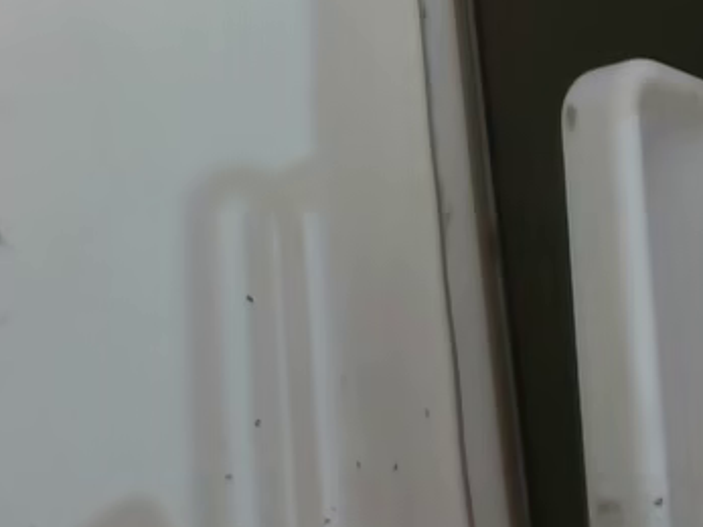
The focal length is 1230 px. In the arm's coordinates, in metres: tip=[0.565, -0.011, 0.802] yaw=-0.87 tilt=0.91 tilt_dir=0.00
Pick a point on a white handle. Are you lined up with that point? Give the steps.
White handle: at (683, 495)
Where the gripper would land, going straight down: (48, 495)
Error right in the image ≈ 0.058 m
Error up in the image ≈ -0.001 m
Image right, in the arm's axes = (cos(yaw), sin(yaw)) = (cos(-0.87), sin(-0.87)) = (0.645, -0.764)
Image up, in the arm's axes = (-sin(yaw), cos(yaw)) = (0.764, 0.645)
Move = error right × image right + error up × image up = 0.058 × (0.645, -0.764) + (-0.001) × (0.764, 0.645) = (0.037, -0.045) m
New position = tip + move = (0.565, -0.011) + (0.037, -0.045) = (0.602, -0.056) m
Length of the move = √(0.037² + (-0.045)²) = 0.058 m
Lined up (within 0.02 m)? 0.058 ≥ 0.02, so no
